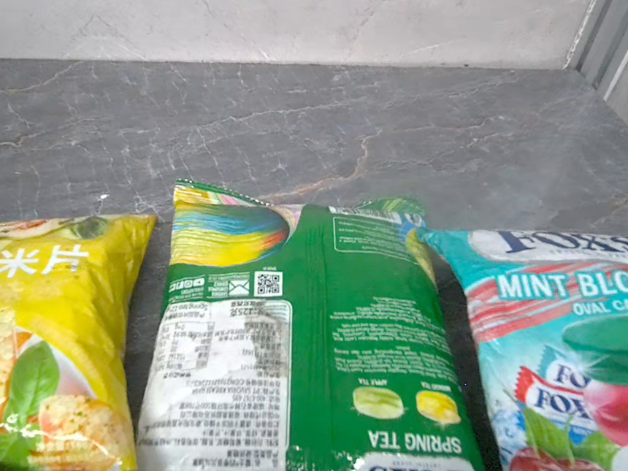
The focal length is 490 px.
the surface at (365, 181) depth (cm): 31
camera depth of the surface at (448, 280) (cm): 24
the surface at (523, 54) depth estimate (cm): 47
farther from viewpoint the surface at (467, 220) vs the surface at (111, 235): surface at (467, 220)
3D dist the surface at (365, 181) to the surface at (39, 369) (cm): 21
